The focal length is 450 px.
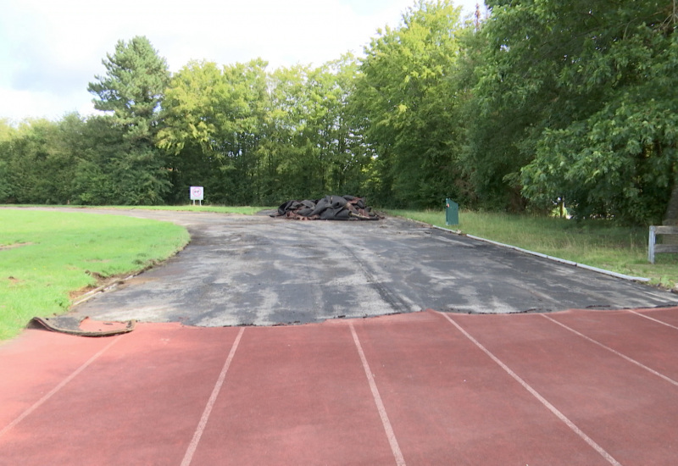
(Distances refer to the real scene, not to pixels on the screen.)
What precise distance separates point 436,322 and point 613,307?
289 cm

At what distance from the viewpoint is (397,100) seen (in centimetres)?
3130

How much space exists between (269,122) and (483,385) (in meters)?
41.8

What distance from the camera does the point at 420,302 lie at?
7043 mm

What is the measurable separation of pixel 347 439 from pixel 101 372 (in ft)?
8.82

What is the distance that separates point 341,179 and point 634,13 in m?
32.6

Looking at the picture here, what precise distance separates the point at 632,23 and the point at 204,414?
14.5 meters

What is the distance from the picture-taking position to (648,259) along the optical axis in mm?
10273

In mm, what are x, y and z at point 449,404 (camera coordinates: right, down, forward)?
(920, 1427, 3725)

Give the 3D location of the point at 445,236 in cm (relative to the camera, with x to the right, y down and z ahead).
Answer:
(391, 14, 1647)

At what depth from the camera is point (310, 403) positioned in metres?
3.74

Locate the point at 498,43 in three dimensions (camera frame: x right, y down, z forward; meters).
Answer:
(4.74, -5.62, 13.29)

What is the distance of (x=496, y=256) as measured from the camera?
1175cm

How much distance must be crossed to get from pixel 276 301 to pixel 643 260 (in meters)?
8.68

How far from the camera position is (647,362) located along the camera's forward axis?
4.65 metres

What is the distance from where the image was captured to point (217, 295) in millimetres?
7516

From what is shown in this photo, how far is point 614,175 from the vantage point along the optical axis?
10594 millimetres

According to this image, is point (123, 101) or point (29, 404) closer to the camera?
point (29, 404)

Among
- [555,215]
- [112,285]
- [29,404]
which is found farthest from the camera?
[555,215]

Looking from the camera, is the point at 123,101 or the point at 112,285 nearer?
the point at 112,285

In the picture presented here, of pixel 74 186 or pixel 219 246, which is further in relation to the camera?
pixel 74 186

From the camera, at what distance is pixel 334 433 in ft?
10.8

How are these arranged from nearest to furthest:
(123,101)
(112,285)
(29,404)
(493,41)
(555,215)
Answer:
1. (29,404)
2. (112,285)
3. (493,41)
4. (555,215)
5. (123,101)
